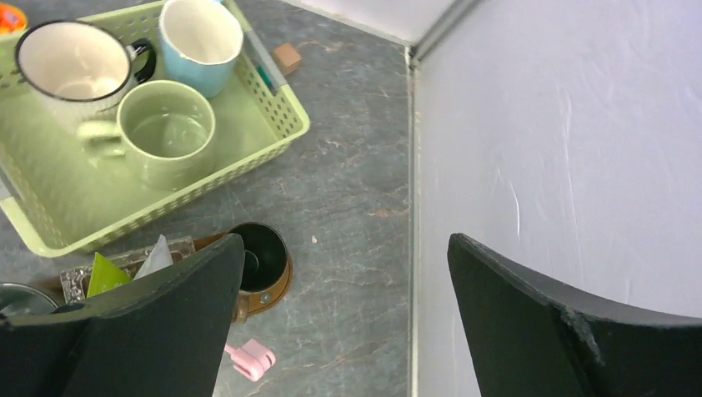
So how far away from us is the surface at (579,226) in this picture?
About 35.2 cm
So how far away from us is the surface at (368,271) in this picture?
About 50.7 cm
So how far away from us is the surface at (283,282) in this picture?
About 42.8 cm
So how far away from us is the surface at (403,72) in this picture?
About 63.5 cm
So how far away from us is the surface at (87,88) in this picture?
About 35.7 cm
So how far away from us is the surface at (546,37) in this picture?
About 43.0 cm
